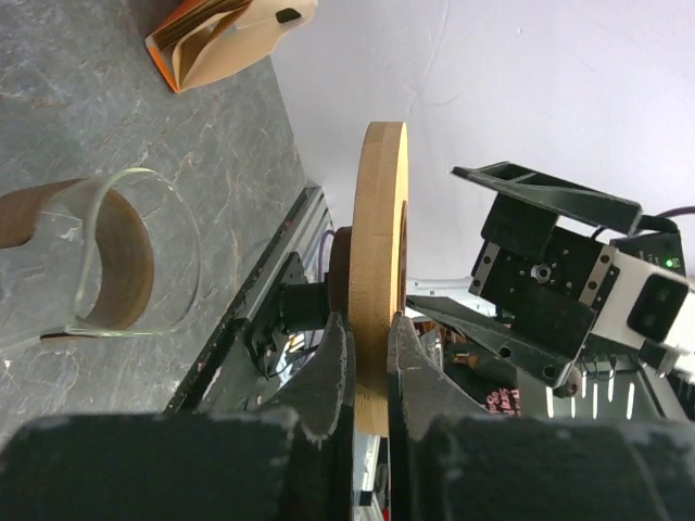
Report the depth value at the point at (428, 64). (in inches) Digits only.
28.2

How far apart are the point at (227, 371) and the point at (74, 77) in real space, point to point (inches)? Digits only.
11.8

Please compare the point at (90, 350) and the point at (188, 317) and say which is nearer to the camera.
point at (90, 350)

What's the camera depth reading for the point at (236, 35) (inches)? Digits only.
17.3

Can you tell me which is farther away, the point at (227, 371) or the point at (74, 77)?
point at (227, 371)

